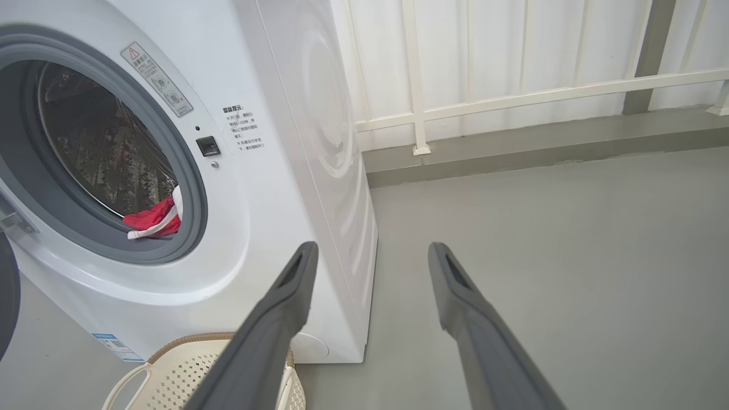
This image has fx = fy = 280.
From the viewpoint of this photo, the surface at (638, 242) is 63.1 centimeters away.
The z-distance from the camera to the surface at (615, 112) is 110.0 centimeters.
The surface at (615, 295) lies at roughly 53.8 centimeters from the camera.
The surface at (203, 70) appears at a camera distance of 26.9 centimeters.
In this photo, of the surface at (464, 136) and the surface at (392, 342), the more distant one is the surface at (464, 136).
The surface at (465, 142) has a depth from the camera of 116.5 centimeters.
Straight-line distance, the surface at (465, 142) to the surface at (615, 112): 61.2 centimeters.
